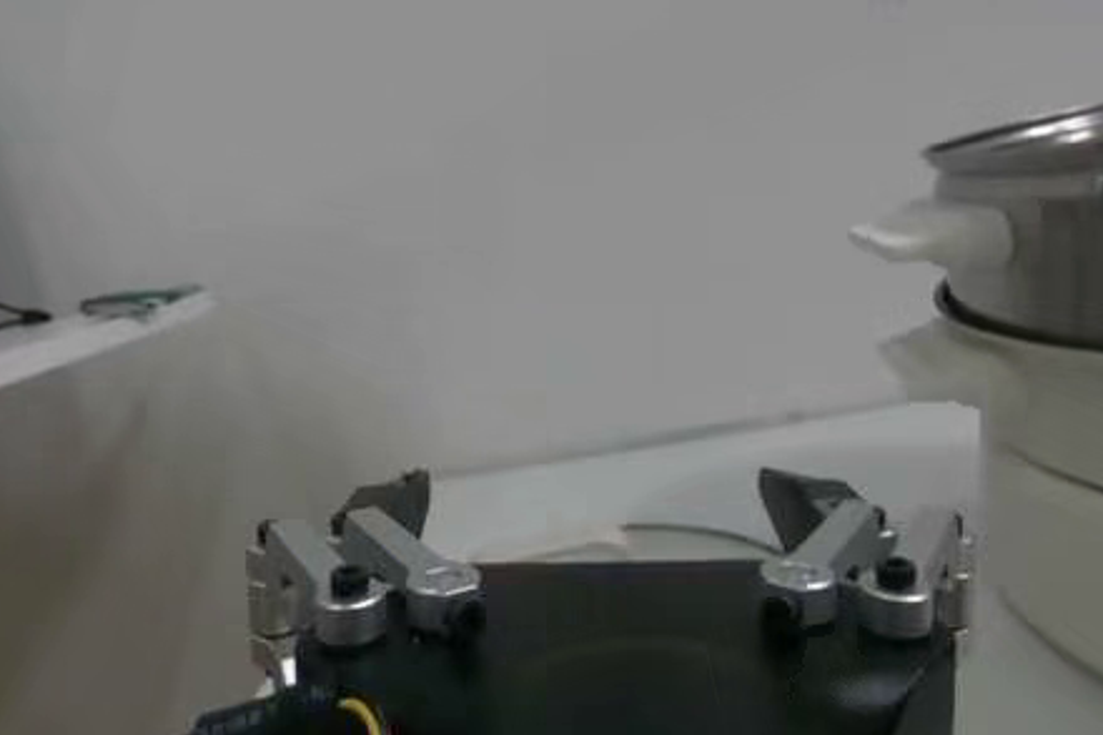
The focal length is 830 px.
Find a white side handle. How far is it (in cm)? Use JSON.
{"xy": [956, 237], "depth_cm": 32.2}
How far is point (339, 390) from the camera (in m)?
0.752
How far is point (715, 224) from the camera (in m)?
0.688
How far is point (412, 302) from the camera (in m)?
0.731
